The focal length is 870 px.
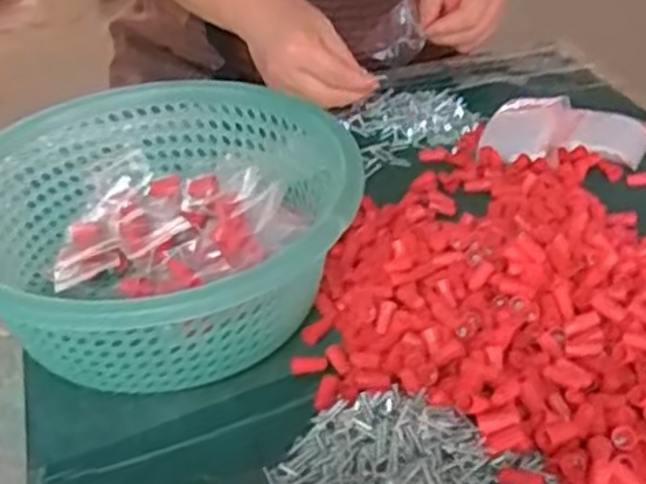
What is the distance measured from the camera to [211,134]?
0.692 metres

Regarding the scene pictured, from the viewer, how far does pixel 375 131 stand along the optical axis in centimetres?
80.5

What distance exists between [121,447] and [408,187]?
0.321m

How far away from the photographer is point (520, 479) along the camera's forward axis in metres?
0.450

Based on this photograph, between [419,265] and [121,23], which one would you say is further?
[121,23]

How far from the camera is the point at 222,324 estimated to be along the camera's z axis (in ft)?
1.663

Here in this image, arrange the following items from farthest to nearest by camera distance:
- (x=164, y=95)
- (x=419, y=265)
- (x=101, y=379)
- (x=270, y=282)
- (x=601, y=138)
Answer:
(x=601, y=138) > (x=164, y=95) > (x=419, y=265) > (x=101, y=379) > (x=270, y=282)

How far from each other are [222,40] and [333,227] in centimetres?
44.9

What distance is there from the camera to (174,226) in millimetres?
628

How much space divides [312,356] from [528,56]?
19.71 inches

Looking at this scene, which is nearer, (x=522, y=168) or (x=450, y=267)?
(x=450, y=267)

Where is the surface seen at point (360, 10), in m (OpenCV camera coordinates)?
(0.042, -0.260, 0.971)

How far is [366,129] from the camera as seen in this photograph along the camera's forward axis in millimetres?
810

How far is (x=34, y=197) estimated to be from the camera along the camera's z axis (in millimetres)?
650

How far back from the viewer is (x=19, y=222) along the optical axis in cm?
64.0

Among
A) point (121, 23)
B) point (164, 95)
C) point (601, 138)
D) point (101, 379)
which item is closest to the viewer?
point (101, 379)

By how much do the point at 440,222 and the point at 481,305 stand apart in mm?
112

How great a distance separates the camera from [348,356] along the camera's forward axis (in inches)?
21.99

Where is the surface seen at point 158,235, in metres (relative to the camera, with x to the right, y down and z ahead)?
(-0.120, -0.004, 0.624)

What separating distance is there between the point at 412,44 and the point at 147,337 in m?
0.467

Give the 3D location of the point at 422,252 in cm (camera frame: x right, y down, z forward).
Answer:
(7.0, 0.7, 61.5)

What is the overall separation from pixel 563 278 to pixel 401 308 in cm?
10.9
